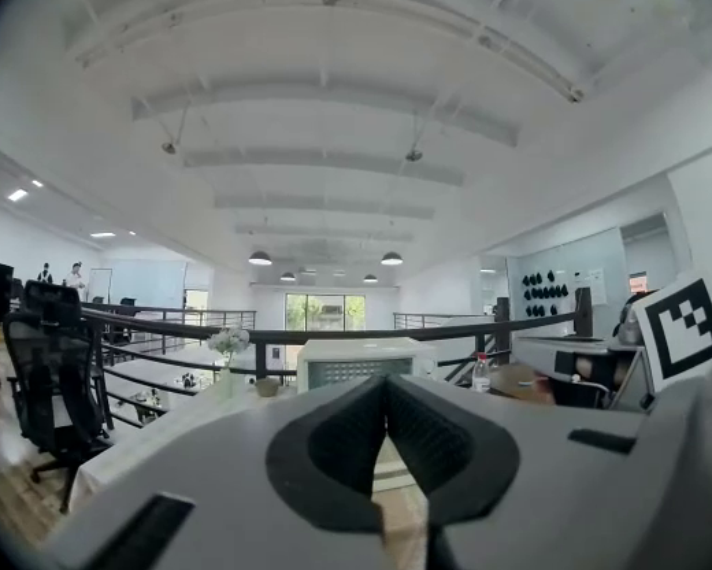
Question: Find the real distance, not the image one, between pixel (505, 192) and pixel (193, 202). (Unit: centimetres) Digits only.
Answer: 620.1

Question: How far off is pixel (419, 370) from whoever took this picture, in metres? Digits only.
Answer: 0.581

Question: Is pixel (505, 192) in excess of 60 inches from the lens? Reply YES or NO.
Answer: YES

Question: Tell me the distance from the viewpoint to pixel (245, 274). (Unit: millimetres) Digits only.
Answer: 6267

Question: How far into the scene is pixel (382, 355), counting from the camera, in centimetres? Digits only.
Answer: 58.2

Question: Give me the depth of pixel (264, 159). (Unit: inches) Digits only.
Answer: 120.4

